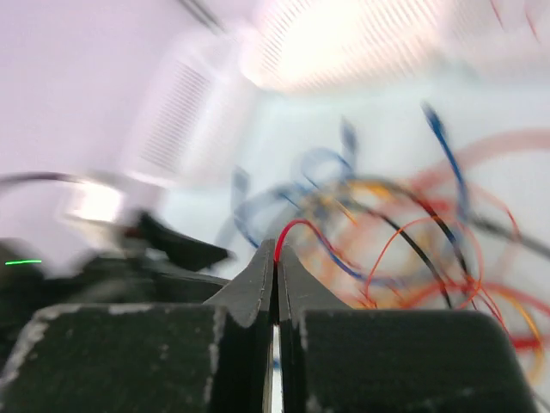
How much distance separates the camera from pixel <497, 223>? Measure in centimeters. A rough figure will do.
37 centimeters
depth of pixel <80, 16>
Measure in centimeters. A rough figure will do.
67 centimeters
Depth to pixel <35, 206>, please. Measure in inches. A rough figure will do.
26 inches
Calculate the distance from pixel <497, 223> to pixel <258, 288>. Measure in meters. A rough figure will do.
0.38 meters
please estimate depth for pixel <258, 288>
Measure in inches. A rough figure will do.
4 inches
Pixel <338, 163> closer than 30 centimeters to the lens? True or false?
false
